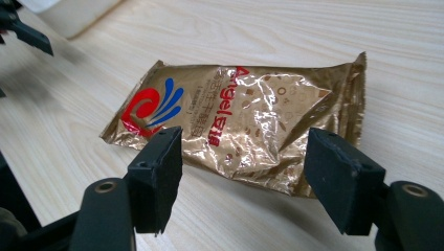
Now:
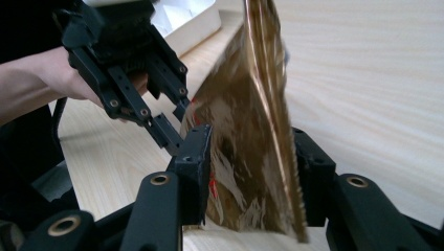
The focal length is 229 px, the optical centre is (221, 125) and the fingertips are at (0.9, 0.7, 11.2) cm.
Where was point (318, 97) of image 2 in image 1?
[274, 31]
